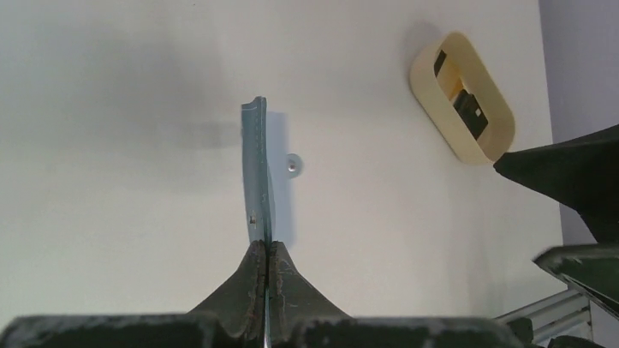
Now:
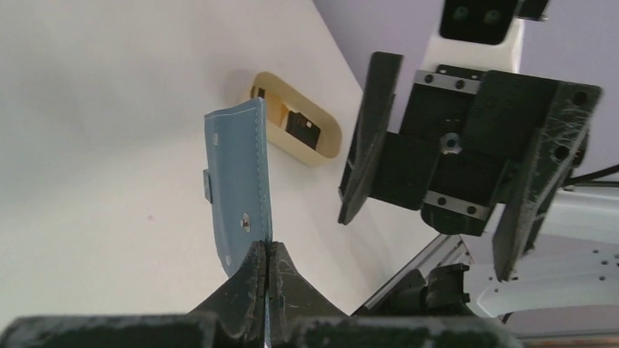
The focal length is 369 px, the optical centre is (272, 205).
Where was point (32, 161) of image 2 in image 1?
[187, 50]
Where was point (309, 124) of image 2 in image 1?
[478, 113]
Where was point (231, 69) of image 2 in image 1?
[417, 18]
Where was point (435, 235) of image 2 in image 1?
[562, 289]
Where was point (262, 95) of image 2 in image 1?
[441, 61]
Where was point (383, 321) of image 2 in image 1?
on the gripper
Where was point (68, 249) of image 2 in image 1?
[193, 159]
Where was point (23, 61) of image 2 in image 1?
out of view
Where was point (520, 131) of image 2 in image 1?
out of view
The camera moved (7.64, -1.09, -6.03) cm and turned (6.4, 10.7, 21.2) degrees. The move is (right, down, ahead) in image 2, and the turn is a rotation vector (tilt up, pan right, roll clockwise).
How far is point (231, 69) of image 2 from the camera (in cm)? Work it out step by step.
Same point in image 1: (417, 18)
Lens distortion: small
Without the rotation = (417, 18) rotated by (-6.4, -10.7, -21.2) degrees = (276, 48)
Shift in x = 276 - 231 = 45 px
Pixels from centre = 276 - 272 = 4 px
Depth = (focal length * move right - pixels from centre * move ahead) / shift = (369 * 7.64 - 4 * (-6.03)) / 45 = (2819.16 - (-24.12)) / 45 = 2843.28 / 45 = 63.2 cm
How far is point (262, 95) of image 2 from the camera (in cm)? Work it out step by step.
Same point in image 1: (441, 61)
Lens distortion: small
Without the rotation = (441, 61) rotated by (-6.4, -10.7, -21.2) degrees = (310, 78)
Shift in x = 310 - 262 = 48 px
Pixels from centre = 310 - 272 = 38 px
Depth = (focal length * move right - pixels from centre * move ahead) / shift = (369 * 7.64 - 38 * (-6.03)) / 48 = (2819.16 - (-229.14)) / 48 = 3048.3 / 48 = 63.5 cm
